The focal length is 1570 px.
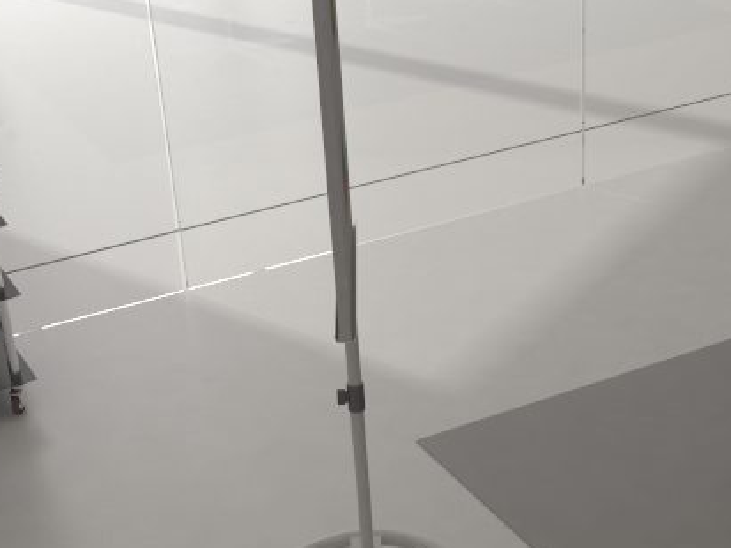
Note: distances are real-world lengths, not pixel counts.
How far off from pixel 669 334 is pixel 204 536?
1947 mm

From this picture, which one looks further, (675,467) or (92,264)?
(92,264)

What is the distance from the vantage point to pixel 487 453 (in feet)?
16.4

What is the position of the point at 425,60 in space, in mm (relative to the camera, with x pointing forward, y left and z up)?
(6388, -243, 853)

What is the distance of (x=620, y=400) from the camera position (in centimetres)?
525

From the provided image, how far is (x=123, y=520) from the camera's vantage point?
4798 mm

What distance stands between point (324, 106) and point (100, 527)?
6.49 feet

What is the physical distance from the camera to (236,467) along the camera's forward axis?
5034 mm

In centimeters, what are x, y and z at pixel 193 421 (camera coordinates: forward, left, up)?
(532, 58, -50)

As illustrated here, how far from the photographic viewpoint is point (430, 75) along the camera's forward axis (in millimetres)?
6425

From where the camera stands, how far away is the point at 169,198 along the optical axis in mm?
6088

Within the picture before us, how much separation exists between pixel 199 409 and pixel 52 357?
73cm

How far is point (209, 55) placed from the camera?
5.96 meters

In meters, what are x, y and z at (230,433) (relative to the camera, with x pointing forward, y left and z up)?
(5.23, 0.45, -0.54)

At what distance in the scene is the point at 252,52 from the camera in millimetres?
6029

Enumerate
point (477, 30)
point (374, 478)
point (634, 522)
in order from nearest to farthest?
point (634, 522)
point (374, 478)
point (477, 30)

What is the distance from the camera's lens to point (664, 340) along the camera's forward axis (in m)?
5.63

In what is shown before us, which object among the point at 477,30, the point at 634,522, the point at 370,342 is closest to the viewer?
the point at 634,522

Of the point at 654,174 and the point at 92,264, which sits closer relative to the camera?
the point at 92,264

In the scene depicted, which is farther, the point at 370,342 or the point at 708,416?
the point at 370,342

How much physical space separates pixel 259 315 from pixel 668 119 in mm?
2220

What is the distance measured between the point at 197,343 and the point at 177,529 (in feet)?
4.00

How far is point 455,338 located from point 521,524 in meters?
1.23
